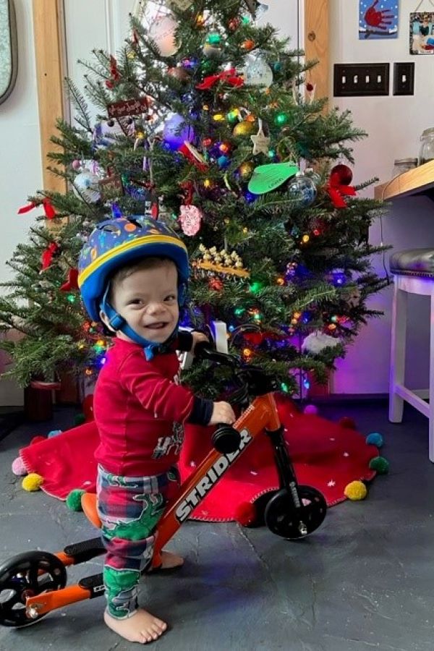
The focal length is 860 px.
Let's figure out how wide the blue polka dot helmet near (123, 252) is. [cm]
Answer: 22cm
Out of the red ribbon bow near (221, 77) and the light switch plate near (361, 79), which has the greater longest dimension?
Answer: the light switch plate
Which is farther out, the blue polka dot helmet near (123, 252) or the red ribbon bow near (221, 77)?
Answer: the red ribbon bow
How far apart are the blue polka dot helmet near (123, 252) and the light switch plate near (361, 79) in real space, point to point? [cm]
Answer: 172cm
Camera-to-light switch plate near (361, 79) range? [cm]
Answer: 314cm
